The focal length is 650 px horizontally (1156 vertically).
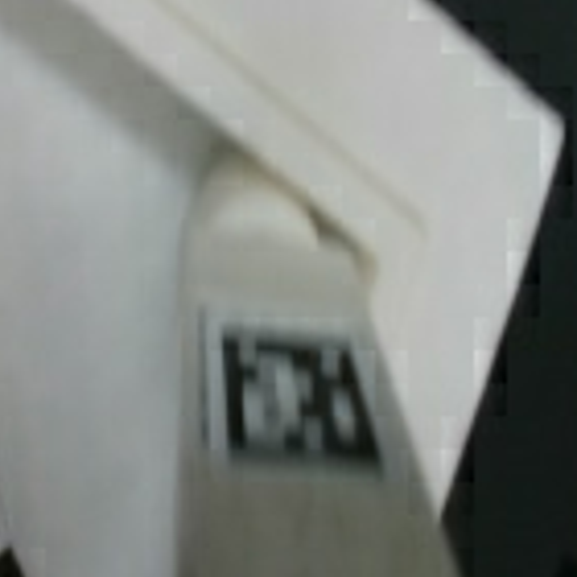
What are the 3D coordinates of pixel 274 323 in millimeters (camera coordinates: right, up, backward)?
(-2, -3, -99)

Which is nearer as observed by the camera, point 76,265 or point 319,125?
point 319,125

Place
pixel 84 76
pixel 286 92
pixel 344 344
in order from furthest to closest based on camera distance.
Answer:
pixel 84 76 → pixel 286 92 → pixel 344 344

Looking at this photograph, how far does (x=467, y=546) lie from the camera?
0.574 feet

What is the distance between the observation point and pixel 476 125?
0.12 metres

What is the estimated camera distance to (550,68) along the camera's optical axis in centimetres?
15.4

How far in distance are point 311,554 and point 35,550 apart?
11.4cm

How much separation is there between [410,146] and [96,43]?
0.07 m

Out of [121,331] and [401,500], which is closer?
[401,500]

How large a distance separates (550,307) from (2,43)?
0.436 ft

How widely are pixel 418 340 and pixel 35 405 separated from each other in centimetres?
9.0

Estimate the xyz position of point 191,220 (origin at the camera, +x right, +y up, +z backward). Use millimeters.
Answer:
(-21, 8, -140)

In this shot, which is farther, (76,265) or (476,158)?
(76,265)

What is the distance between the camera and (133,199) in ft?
0.48

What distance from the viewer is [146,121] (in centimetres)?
14.3

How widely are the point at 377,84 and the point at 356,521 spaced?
0.06 meters

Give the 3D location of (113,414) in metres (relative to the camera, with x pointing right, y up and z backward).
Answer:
(-0.042, -0.017, -0.155)

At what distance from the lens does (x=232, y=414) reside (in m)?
0.08

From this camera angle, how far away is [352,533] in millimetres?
72

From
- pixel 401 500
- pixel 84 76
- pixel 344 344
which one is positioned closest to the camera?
pixel 401 500

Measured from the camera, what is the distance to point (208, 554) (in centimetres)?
6.7

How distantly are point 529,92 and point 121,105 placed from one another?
9.3 centimetres

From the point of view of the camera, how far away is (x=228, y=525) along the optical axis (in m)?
0.07
